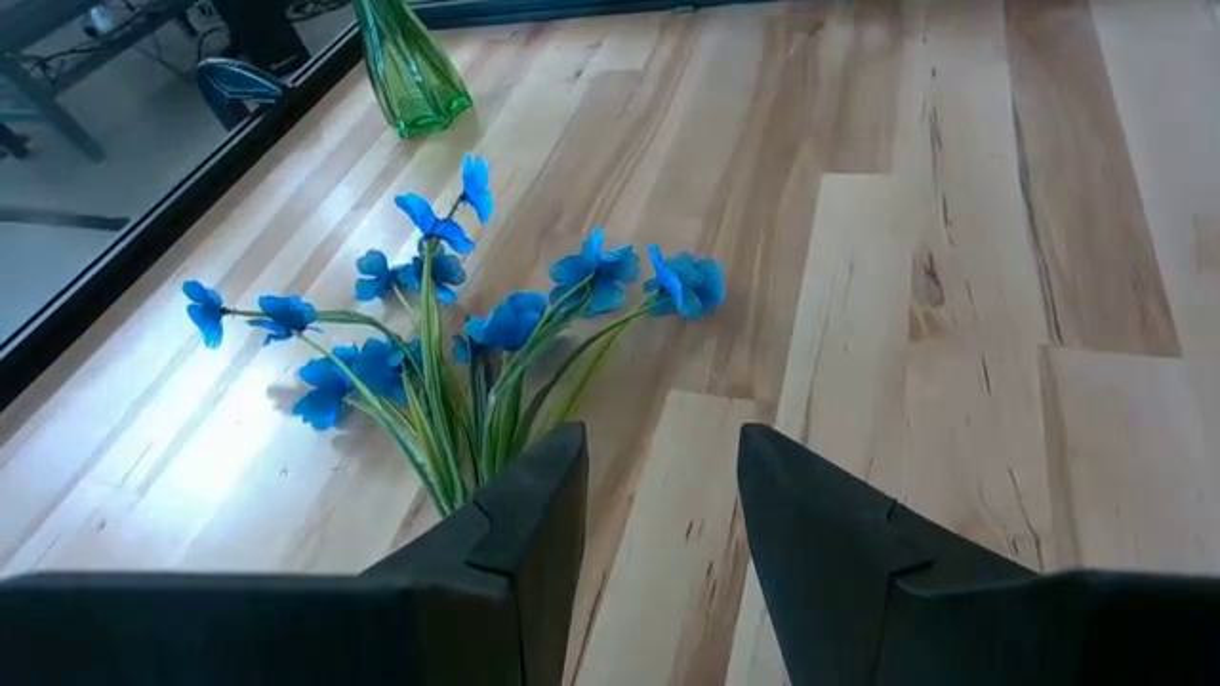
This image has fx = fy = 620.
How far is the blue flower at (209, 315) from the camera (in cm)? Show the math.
Real span ≈ 2.9 cm
Endpoints: (192, 281), (220, 337)
Apparent span = √((220 - 192)² + (337 - 281)²) = 63 px
Distance from the camera = focal length × real span / apparent span = 620 × 2.9 / 63 = 28.5 cm
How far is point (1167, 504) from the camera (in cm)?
18.6
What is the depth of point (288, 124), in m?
0.492
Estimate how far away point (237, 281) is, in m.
0.373
